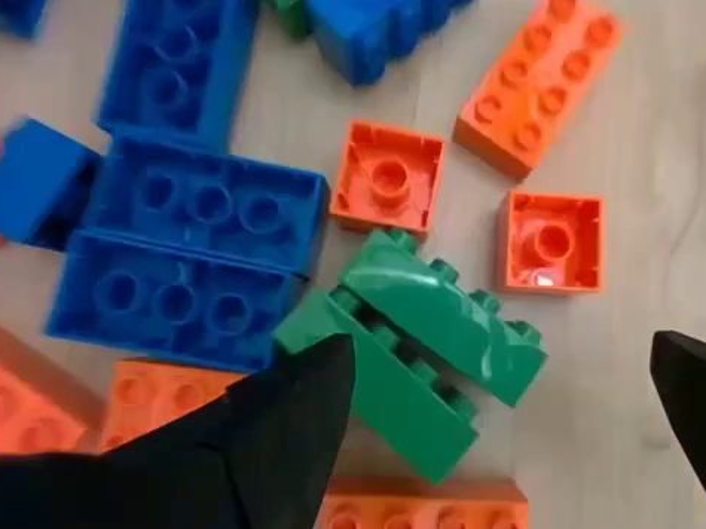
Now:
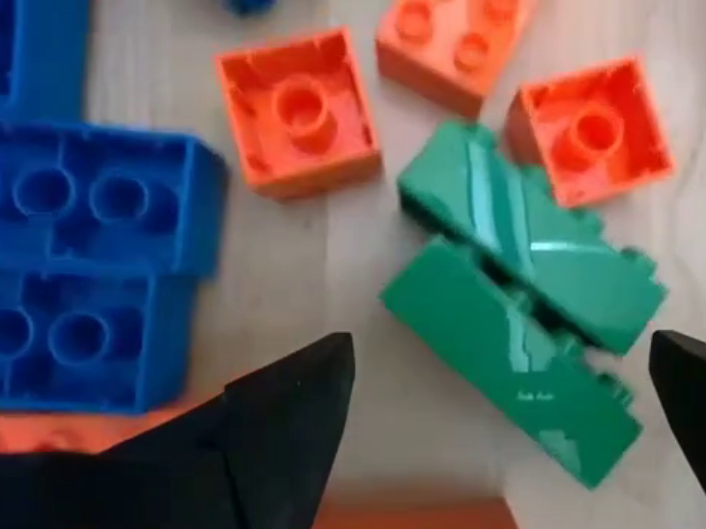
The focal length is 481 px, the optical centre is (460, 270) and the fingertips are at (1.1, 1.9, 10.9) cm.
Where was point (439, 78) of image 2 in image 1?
[501, 150]
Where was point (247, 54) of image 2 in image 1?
[372, 126]
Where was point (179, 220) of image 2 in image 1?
[302, 236]
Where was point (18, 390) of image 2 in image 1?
[177, 348]
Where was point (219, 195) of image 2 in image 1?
[324, 219]
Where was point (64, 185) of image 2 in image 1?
[223, 200]
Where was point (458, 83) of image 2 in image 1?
[515, 156]
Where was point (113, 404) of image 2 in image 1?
[248, 365]
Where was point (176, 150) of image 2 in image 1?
[306, 184]
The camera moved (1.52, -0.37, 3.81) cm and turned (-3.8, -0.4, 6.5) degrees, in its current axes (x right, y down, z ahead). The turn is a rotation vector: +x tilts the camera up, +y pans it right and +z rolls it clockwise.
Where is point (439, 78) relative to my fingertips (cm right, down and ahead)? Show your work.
Match in image 1: (501, 150)
Lens distortion: small
Without the rotation = (501, 150) rotated by (3.8, 0.4, -6.5) degrees = (489, 111)
Shift in x = 489 - 439 = 50 px
Pixels from centre = 489 - 460 = 29 px
Depth = (focal length * move right - pixels from centre * move ahead) / shift = (481 * 1.52 - 29 * 3.81) / 50 = (731.12 - 110.49) / 50 = 620.63 / 50 = 12.4 cm
Right of the camera = (x - centre x) * depth / focal length = (439 - 460) * 12.4 / 481 = -0.5 cm
Down from the camera = (y - centre y) * depth / focal length = (78 - 270) * 12.4 / 481 = -4.9 cm
From the fingertips = (right, down, depth) - fingertips = (-0.5, -4.9, 12.4) - (1.1, 1.9, 10.9) = (-1.6, -6.8, 1.5) cm
Between the fingers? no
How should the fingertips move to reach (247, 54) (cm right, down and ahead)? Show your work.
Match in image 1: (372, 126)
Lens distortion: small
Without the rotation = (372, 126) rotated by (3.8, 0.4, -6.5) degrees = (356, 102)
Shift in x = 356 - 247 = 109 px
Pixels from centre = 356 - 460 = -104 px
Depth = (focal length * move right - pixels from centre * move ahead) / shift = (481 * 1.52 - (-104) * 3.81) / 109 = (731.12 - (-396.24)) / 109 = 1127.36 / 109 = 10.3 cm
Right of the camera = (x - centre x) * depth / focal length = (247 - 460) * 10.3 / 481 = -4.6 cm
Down from the camera = (y - centre y) * depth / focal length = (54 - 270) * 10.3 / 481 = -4.6 cm
From the fingertips = (right, down, depth) - fingertips = (-4.6, -4.6, 10.3) - (1.1, 1.9, 10.9) = (-5.7, -6.5, -0.6) cm
Between the fingers? no
